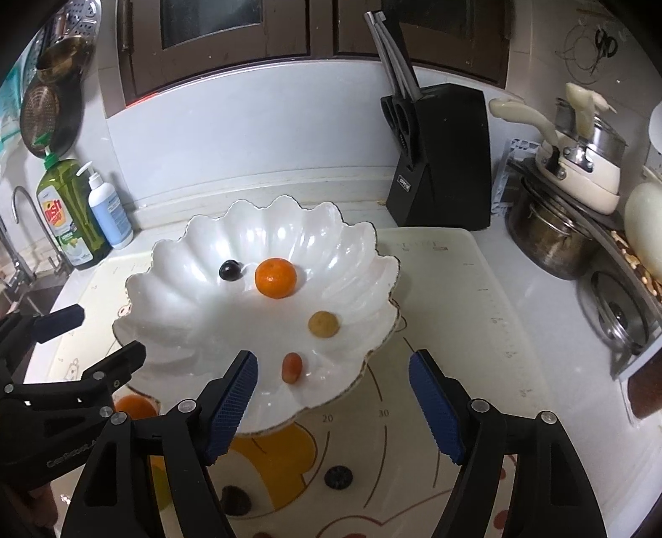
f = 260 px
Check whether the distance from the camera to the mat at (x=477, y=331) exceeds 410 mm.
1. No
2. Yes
1
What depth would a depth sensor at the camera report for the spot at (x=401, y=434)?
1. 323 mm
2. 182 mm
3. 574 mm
2
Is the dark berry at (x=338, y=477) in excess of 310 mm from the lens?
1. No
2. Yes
1
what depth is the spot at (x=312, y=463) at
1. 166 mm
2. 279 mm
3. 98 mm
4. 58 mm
1
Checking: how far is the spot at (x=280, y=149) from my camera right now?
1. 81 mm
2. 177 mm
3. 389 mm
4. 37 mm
3
